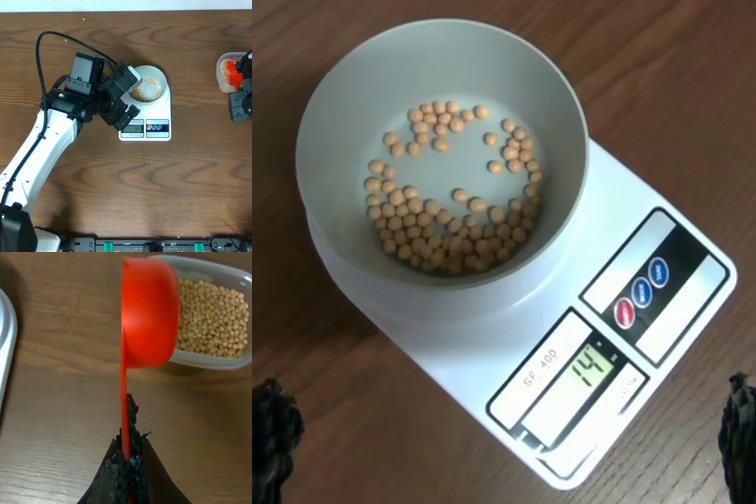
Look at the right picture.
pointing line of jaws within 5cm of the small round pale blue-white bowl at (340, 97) no
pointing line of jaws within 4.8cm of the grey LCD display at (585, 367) no
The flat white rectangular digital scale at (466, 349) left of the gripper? yes
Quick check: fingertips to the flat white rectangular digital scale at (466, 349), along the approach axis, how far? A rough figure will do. Looks like 11cm.
